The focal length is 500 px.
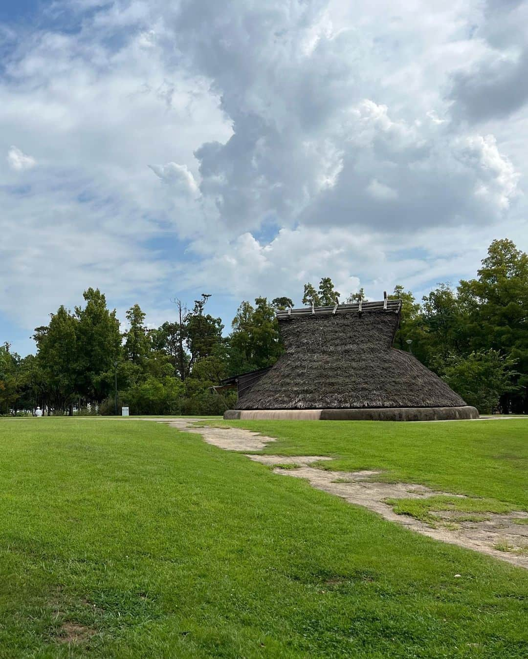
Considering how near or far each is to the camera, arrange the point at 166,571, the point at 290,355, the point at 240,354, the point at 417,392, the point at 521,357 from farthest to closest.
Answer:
the point at 240,354 → the point at 521,357 → the point at 290,355 → the point at 417,392 → the point at 166,571

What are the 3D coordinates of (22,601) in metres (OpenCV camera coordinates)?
(-1.90, 2.14, 3.96)

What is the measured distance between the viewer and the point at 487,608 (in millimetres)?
4254

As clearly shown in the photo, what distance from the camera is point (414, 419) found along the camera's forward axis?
20.8 meters

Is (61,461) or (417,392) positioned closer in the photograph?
(61,461)

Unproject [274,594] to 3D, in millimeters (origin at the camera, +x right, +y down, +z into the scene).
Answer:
(86, 2266, 4309)

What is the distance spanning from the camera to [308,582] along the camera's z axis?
15.2 ft

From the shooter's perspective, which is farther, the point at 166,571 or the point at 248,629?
the point at 166,571

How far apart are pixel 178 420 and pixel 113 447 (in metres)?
13.4

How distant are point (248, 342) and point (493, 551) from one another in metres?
46.8

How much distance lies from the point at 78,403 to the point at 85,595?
63.4 metres

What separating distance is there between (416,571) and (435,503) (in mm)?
3592

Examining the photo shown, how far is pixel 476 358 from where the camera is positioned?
35.2m

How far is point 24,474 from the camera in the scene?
729 centimetres

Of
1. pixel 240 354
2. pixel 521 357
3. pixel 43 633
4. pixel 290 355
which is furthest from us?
pixel 240 354

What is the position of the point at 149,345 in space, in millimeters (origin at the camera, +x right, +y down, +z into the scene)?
(-11988, 1694, 52906)

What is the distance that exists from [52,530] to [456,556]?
4333 mm

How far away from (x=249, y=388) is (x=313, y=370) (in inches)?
175

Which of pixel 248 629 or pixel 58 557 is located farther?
pixel 58 557

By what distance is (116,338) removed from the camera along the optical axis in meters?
50.2

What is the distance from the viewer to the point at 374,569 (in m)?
4.94

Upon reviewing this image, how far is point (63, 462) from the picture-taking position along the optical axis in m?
8.20

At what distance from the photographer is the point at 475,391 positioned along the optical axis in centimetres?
3347
